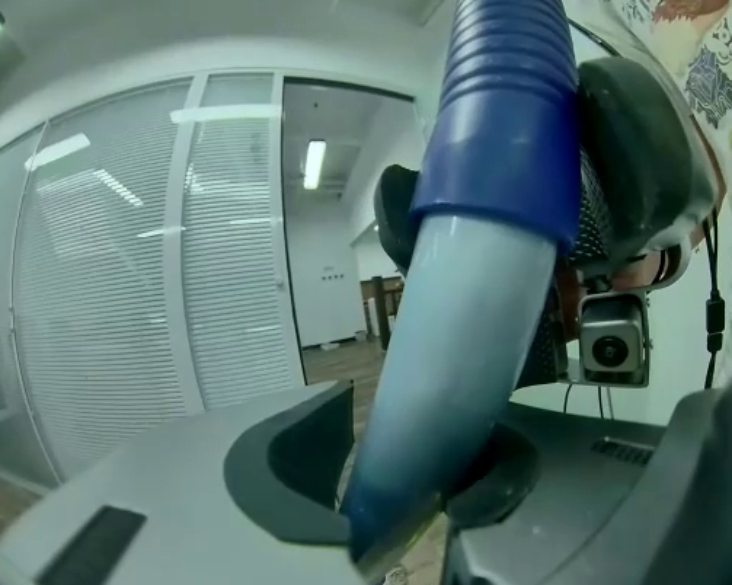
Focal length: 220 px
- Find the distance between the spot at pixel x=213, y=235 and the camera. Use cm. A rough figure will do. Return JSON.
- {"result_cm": 81}
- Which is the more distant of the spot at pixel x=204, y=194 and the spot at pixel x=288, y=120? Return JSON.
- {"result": "spot at pixel x=288, y=120"}
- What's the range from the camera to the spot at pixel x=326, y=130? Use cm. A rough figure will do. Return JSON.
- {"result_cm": 275}
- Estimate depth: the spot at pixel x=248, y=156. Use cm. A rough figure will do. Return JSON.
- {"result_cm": 85}
